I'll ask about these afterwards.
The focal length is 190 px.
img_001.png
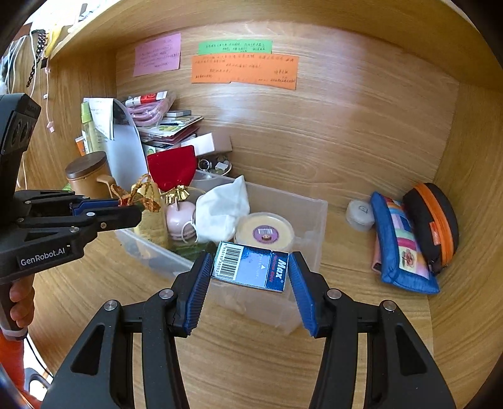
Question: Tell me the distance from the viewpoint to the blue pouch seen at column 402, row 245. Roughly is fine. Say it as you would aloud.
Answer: twenty-one centimetres

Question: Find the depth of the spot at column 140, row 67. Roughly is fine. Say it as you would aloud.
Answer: thirty-two centimetres

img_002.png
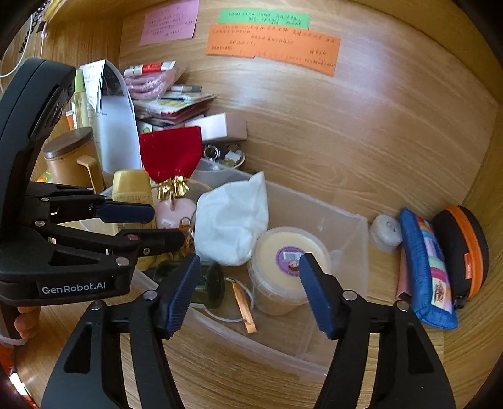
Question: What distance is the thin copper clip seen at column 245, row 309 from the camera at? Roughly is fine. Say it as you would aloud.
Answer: sixteen centimetres

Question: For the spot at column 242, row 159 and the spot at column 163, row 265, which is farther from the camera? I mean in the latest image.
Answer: the spot at column 242, row 159

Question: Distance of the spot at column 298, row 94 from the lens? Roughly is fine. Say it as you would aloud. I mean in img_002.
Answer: twenty-four centimetres

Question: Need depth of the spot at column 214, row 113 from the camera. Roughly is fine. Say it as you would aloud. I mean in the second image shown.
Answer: thirty centimetres

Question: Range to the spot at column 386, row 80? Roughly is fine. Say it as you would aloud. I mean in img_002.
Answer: seventeen centimetres

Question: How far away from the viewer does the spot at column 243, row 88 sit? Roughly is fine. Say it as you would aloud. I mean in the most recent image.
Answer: twenty-six centimetres

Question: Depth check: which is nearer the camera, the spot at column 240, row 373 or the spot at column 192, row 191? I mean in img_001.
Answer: the spot at column 240, row 373

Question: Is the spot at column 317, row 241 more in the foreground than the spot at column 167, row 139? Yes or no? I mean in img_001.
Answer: yes

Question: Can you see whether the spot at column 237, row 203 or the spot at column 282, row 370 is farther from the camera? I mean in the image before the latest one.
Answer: the spot at column 237, row 203

